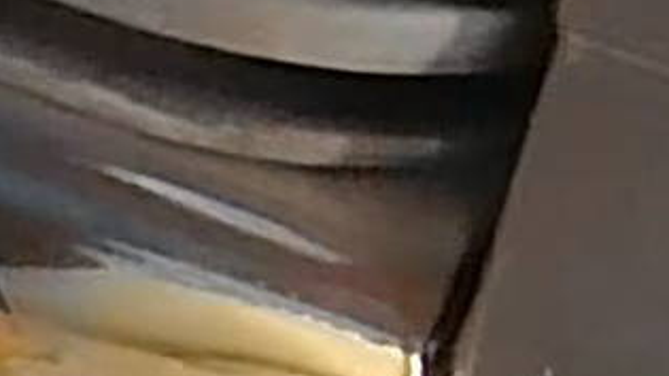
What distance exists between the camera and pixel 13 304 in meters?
0.295

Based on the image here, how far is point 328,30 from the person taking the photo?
0.220 metres

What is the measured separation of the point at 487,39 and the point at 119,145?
6.9 cm

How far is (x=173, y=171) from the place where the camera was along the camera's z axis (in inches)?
10.11

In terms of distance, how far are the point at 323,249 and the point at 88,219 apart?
0.139ft

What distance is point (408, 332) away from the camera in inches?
10.33

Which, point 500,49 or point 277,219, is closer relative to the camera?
point 500,49

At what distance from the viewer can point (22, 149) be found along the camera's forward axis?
0.869 feet

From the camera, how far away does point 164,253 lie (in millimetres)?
268

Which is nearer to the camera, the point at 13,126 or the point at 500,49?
the point at 500,49

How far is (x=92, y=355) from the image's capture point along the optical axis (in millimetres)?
281

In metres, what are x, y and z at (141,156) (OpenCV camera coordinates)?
(-0.032, -0.005, 0.257)

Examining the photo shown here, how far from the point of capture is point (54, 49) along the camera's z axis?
24.5 cm

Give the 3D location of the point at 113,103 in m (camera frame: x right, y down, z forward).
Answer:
(-0.035, -0.013, 0.249)

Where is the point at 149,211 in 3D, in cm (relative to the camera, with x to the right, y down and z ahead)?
(-3.1, 0.4, 26.4)

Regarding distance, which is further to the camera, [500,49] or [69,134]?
[69,134]

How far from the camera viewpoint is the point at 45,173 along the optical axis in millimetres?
266

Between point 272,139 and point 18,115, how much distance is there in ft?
0.147

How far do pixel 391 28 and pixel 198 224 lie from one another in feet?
0.199

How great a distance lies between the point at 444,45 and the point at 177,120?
0.049 metres

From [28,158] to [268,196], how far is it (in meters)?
0.042
